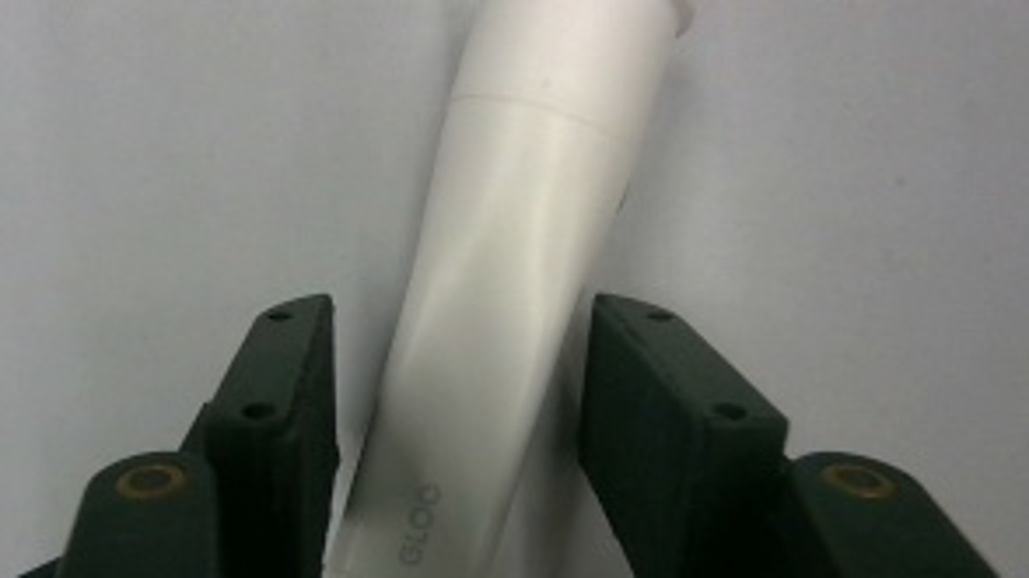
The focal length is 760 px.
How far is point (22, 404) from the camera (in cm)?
12.2
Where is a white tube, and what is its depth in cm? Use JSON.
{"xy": [575, 33], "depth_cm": 8.4}
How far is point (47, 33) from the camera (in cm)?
11.7
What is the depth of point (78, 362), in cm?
12.0
